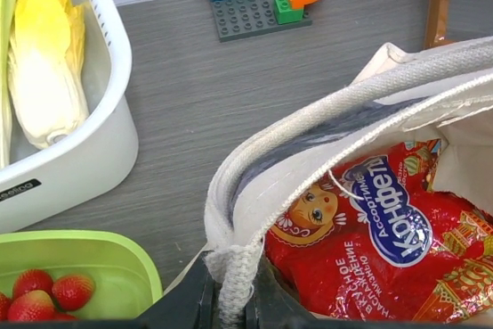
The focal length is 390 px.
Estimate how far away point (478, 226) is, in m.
0.339
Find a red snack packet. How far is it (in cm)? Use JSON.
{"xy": [400, 239], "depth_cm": 33.5}
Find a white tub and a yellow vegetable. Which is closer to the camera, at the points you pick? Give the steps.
White tub: pixel (36, 181), depth ≈ 34.7 cm
Yellow vegetable: pixel (44, 70), depth ≈ 42.4 cm
Depths: 34.7 < 42.4
Answer: white tub
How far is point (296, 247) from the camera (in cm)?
34.6
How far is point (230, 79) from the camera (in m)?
0.497
